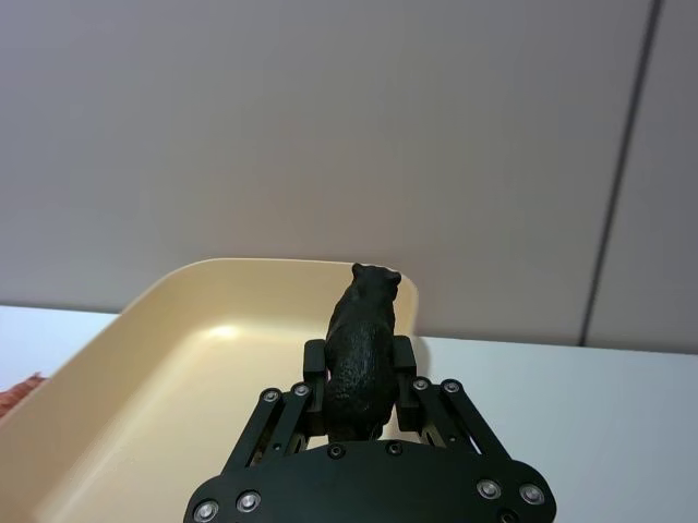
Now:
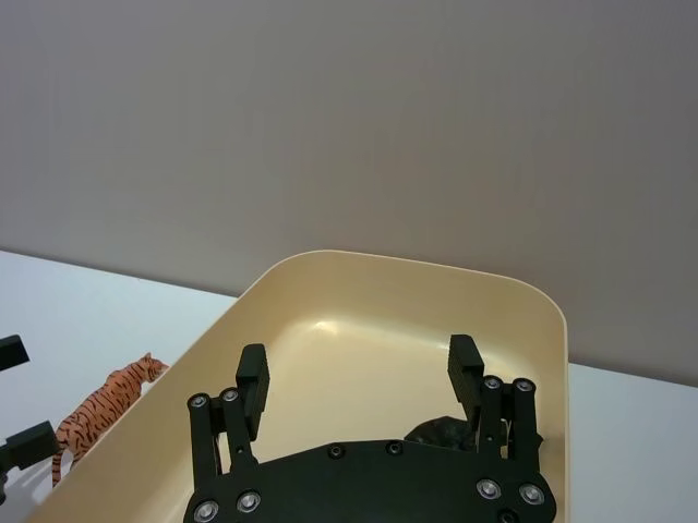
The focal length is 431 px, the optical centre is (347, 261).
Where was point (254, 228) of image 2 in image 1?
[149, 245]
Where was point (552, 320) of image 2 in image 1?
[408, 299]
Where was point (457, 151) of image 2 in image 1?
[308, 158]
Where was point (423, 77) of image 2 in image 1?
[267, 95]
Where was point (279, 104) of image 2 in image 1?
[151, 126]
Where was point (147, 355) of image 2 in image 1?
[36, 375]
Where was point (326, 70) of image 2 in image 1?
[185, 94]
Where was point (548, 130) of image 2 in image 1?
[375, 133]
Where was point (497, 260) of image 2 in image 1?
[363, 252]
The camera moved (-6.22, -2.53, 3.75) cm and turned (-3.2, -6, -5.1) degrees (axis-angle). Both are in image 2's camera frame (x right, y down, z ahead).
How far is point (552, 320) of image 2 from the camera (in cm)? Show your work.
Match in image 1: (408, 299)
Lens distortion: small
Corrected for the turn = (408, 299) rotated by (3.2, 6, 5.1) degrees = (452, 283)
Parallax in x = 452 - 552 = -100 px
Pixels from centre = 452 - 347 = 105 px
Depth = (focal length × move right - pixels from centre × move ahead) / parallax = (431 × (-6.22) - 105 × 3.75) / (-100) = (-2680.82 - 393.75) / (-100) = -3074.57 / (-100) = 30.7 cm
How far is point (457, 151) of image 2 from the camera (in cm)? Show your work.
Match in image 1: (308, 158)
Lens distortion: small
Corrected for the turn = (308, 158) rotated by (3.2, 6, 5.1) degrees = (363, 131)
Parallax in x = 363 - 457 = -94 px
Pixels from centre = 363 - 347 = 16 px
Depth = (focal length × move right - pixels from centre × move ahead) / parallax = (431 × (-6.22) - 16 × 3.75) / (-94) = (-2680.82 - 60) / (-94) = -2740.82 / (-94) = 29.2 cm
